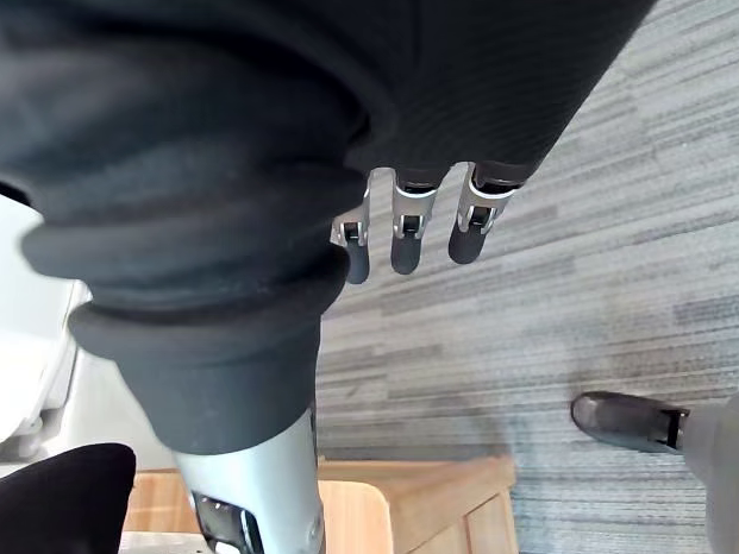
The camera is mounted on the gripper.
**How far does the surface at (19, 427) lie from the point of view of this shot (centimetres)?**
43.2 cm

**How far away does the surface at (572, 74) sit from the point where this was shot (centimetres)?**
6.5 cm

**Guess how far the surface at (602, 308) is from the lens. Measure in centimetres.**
51.6 cm

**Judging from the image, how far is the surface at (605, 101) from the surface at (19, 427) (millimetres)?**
952 mm

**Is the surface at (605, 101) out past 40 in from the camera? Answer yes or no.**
no

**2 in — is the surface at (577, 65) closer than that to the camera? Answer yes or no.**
no

